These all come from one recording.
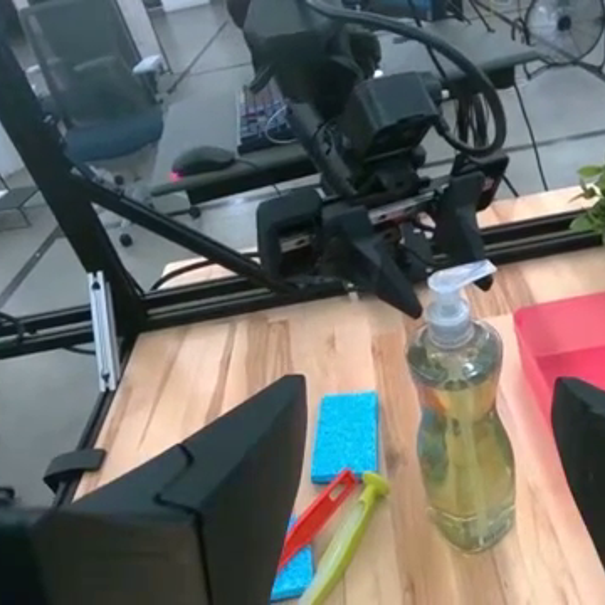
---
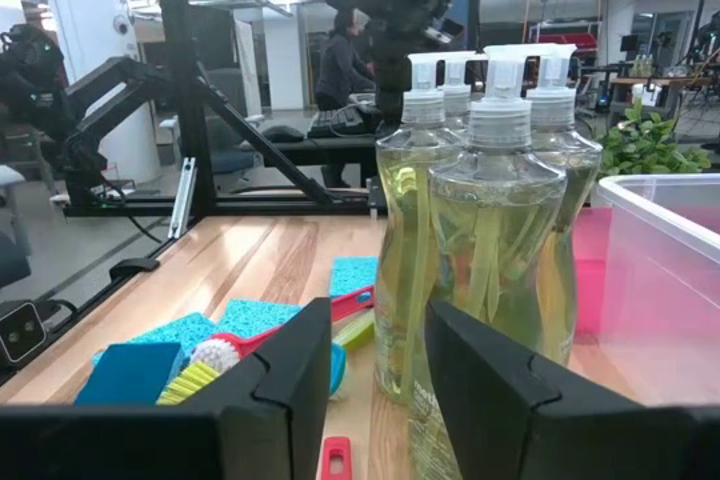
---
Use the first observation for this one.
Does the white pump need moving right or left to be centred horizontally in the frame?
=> left
